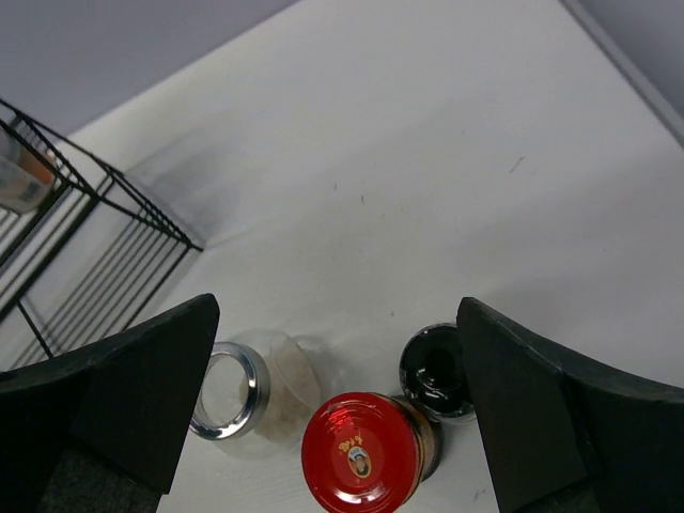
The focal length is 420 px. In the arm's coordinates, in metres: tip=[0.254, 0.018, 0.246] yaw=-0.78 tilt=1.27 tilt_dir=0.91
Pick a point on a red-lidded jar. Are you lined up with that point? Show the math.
Red-lidded jar: pixel (369, 446)
Where the gripper would land if it went straight down: (415, 353)
Error right in the image ≈ -0.023 m
Error up in the image ≈ -0.051 m
Image right, in the arm's axes = (cos(yaw), sin(yaw)) = (cos(-0.78), sin(-0.78)) = (0.711, -0.703)
Image up, in the arm's axes = (-sin(yaw), cos(yaw)) = (0.703, 0.711)
Move = error right × image right + error up × image up = -0.023 × (0.711, -0.703) + (-0.051) × (0.703, 0.711) = (-0.052, -0.020) m
Target = tip + move = (0.254, 0.018) + (-0.052, -0.020) = (0.202, -0.002) m
Distance to move = √((-0.052)² + (-0.020)²) = 0.056 m
Lined up (within 0.02 m)? 0.056 ≥ 0.02, so no
